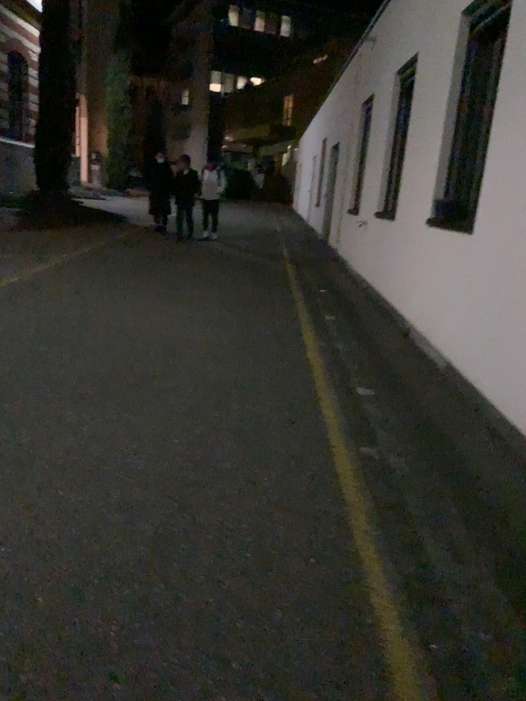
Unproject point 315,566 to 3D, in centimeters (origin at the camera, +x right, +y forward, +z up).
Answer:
(20, 219, -84)

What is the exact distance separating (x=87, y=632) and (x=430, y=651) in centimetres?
107

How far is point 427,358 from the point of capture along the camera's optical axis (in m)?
4.77

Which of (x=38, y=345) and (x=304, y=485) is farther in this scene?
(x=38, y=345)

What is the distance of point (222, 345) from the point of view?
15.8ft

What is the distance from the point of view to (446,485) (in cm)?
281

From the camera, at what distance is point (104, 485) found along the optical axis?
2592 millimetres

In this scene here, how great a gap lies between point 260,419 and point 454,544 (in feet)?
4.68

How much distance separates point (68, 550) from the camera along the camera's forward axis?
2.13m

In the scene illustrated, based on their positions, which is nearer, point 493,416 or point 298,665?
point 298,665

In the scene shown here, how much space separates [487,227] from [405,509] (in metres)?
2.16

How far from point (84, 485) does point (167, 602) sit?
0.83m

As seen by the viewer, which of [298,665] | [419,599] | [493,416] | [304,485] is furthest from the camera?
[493,416]

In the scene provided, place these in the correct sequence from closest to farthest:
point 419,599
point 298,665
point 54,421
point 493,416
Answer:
point 298,665
point 419,599
point 54,421
point 493,416

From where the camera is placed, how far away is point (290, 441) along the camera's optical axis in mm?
3234

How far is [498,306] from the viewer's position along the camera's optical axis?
367 cm

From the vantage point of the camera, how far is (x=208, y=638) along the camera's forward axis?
1.81 meters

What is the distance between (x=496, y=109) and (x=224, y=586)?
3.46 m

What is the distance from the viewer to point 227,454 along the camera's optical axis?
9.86 ft

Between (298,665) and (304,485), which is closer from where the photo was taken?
(298,665)

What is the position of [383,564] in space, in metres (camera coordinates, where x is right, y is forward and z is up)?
(0.47, 2.25, -0.85)

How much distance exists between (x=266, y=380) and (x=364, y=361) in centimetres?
96

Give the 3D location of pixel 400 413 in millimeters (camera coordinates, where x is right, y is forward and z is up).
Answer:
(869, 3674, -445)
